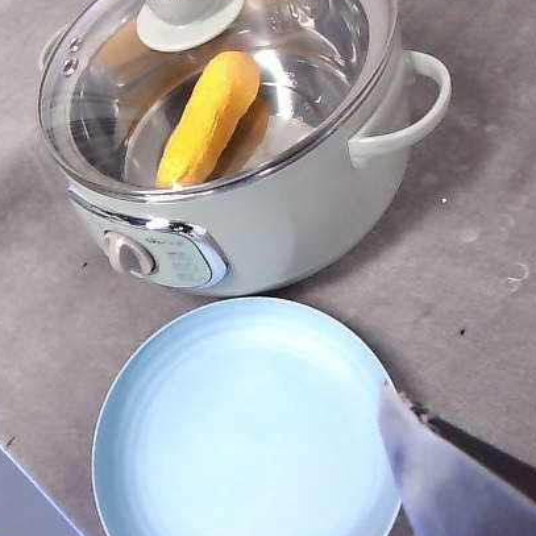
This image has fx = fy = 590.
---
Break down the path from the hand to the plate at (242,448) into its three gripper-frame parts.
41 millimeters to the right, 162 millimeters down and 210 millimeters forward
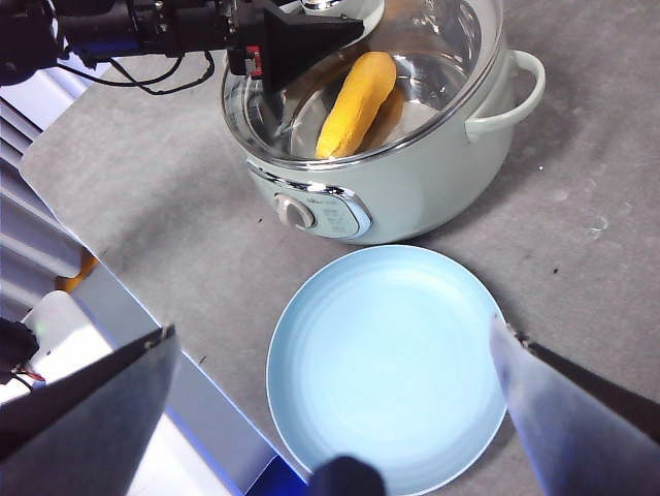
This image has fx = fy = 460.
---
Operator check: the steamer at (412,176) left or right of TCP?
Right
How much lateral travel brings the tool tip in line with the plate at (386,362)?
41 millimeters to the right
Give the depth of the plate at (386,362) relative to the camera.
389 millimeters
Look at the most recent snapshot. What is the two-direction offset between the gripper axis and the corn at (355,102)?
16 millimeters to the right and 41 millimeters up
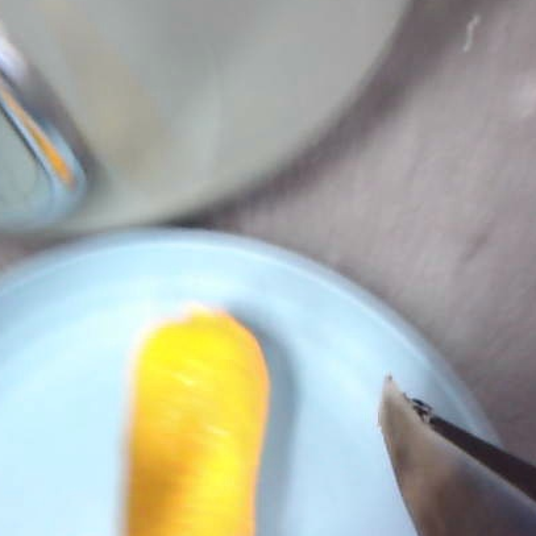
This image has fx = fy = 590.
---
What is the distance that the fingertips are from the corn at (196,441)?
39 millimeters
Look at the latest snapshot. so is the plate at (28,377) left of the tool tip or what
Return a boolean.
True
